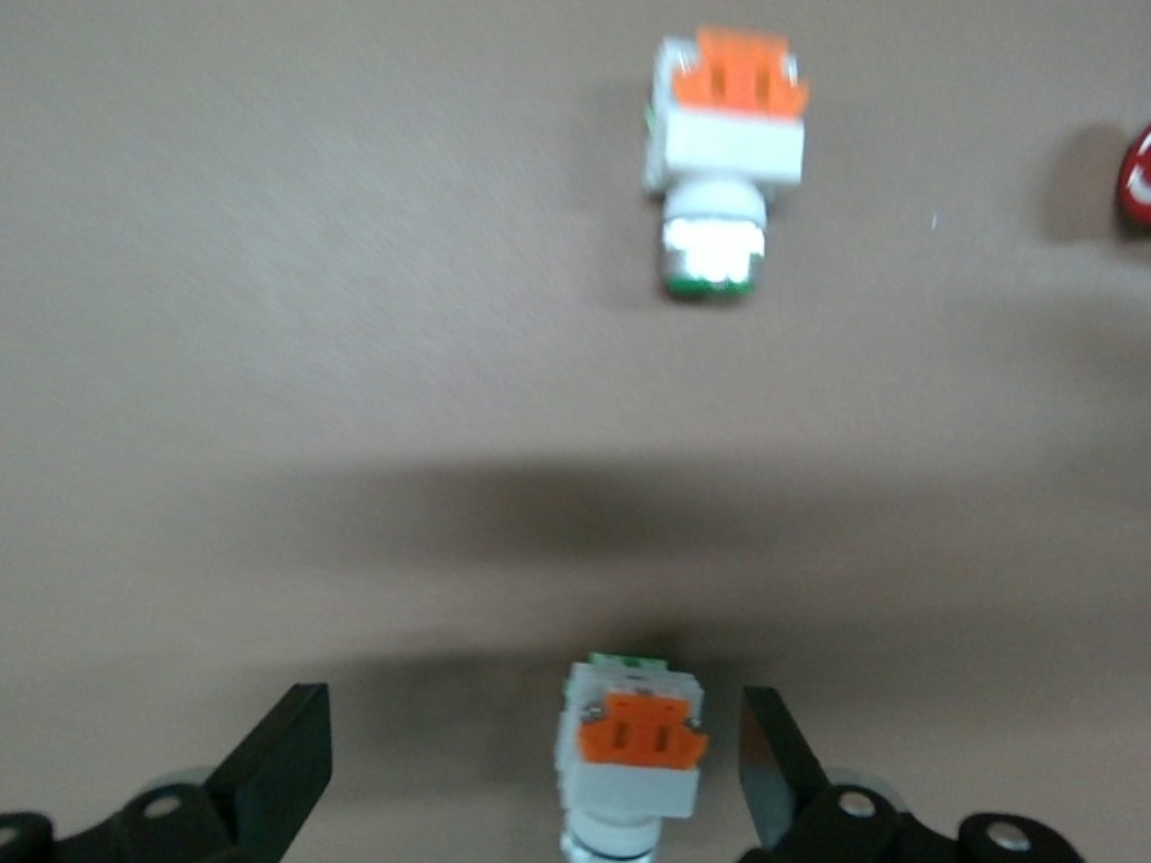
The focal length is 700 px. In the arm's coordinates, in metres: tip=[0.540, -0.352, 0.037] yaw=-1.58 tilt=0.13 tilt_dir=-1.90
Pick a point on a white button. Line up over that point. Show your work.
White button: at (628, 759)
Going straight down, the gripper lands at: (528, 627)
Offset right in the picture ≈ 0.025 m
Offset up in the picture ≈ -0.029 m
Picture right, in the arm's axes = (cos(yaw), sin(yaw)) = (cos(-1.58), sin(-1.58)) = (-0.009, -1.000)
Picture up, in the arm's axes = (-sin(yaw), cos(yaw)) = (1.000, -0.009)
Move = offset right · picture right + offset up · picture up = 0.025 · (-0.009, -1.000) + (-0.029) · (1.000, -0.009) = (-0.029, -0.025) m
New position = tip + move = (0.540, -0.352) + (-0.029, -0.025) = (0.511, -0.377) m
Distance to move = √((-0.029)² + (-0.025)²) = 0.038 m
Lined up before moving (within 0.02 m)? 0.038 ≥ 0.02, so no
